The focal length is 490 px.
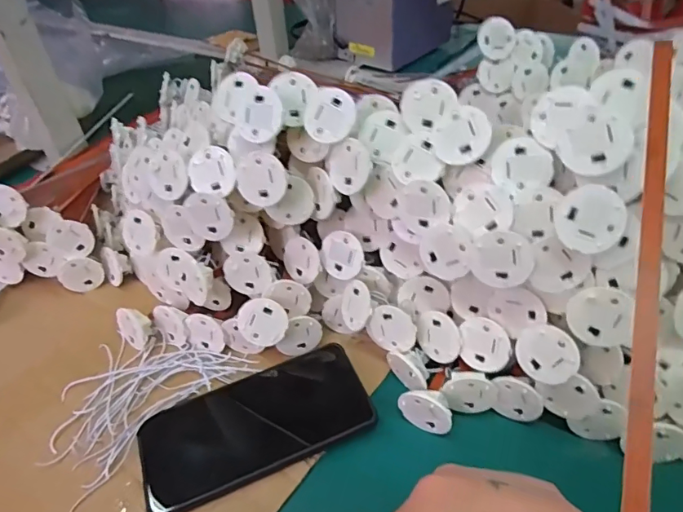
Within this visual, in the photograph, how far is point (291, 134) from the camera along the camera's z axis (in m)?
0.382

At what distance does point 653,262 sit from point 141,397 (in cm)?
36.1

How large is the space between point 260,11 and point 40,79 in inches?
17.15

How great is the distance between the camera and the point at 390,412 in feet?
1.213

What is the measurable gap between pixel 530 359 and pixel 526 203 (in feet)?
0.338

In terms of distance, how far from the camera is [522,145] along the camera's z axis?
12.60 inches

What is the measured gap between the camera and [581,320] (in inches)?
11.97

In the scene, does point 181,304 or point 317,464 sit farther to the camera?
point 181,304

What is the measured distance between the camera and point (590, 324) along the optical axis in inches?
11.89

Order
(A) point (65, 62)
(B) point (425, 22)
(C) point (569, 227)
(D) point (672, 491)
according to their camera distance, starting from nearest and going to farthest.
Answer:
(C) point (569, 227)
(D) point (672, 491)
(A) point (65, 62)
(B) point (425, 22)

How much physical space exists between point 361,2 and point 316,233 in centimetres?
56.9

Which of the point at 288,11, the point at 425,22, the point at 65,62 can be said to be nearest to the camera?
the point at 65,62

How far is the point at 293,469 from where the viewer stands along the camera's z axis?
0.341m

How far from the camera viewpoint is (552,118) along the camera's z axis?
0.314 metres

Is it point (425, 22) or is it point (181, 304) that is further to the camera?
point (425, 22)

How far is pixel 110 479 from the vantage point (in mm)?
345

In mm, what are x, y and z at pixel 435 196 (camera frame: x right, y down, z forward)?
(62, -40, 325)

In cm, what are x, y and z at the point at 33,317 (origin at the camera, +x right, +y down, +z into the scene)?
(-29.2, 5.8, 46.7)

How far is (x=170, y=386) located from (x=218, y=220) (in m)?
0.146

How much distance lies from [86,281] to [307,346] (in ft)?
0.777

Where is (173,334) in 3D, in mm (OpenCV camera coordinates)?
(-143, 67, 419)

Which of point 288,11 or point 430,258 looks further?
point 288,11

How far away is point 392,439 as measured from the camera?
1.196ft
